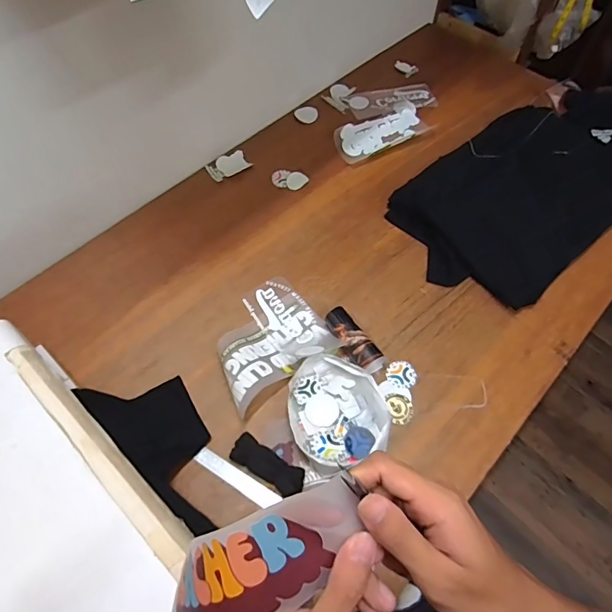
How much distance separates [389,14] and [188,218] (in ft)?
2.90

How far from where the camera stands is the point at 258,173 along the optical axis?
1095mm

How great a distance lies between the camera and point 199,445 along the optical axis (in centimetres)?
75.8

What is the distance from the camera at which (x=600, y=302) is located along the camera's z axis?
0.92m

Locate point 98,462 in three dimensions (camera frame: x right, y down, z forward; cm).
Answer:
(-27.5, 20.7, 58.2)

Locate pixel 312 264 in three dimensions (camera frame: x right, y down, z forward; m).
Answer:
(0.015, -0.090, 0.950)

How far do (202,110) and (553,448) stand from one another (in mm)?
1564

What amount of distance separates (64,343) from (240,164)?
22.81 inches

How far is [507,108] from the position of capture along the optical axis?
1.20 m

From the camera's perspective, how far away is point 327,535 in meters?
0.25

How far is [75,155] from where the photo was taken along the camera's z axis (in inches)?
37.03

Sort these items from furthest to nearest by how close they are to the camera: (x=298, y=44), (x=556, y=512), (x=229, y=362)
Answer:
(x=556, y=512), (x=298, y=44), (x=229, y=362)

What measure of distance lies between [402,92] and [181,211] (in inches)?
28.50

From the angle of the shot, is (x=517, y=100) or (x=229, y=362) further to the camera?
(x=517, y=100)

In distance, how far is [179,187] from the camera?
3.614 feet

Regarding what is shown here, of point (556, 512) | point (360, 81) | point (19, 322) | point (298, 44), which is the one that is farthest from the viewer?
point (556, 512)

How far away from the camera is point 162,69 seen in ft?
3.15

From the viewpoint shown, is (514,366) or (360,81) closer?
(514,366)

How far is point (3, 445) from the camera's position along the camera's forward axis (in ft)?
1.93

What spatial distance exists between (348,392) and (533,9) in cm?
119.5

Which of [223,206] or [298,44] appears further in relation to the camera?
[298,44]

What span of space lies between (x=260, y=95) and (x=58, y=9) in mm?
475

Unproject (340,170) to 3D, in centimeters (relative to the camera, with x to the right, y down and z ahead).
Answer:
(8.6, -33.8, 110.0)
